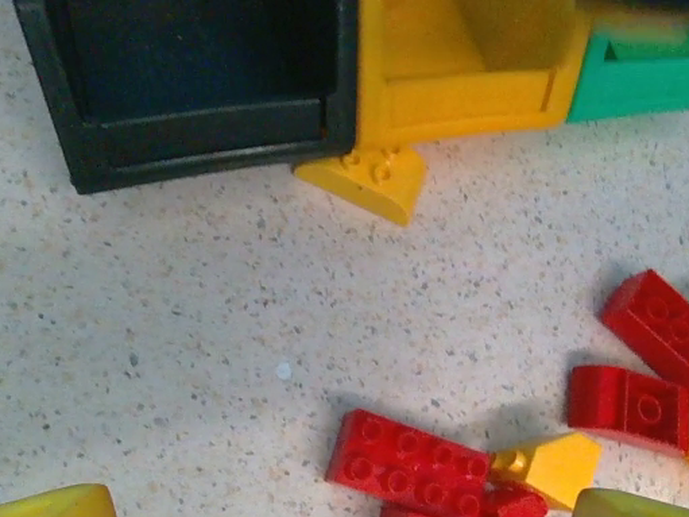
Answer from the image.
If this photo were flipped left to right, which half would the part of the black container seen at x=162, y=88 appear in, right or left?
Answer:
right
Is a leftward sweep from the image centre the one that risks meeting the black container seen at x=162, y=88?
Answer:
yes
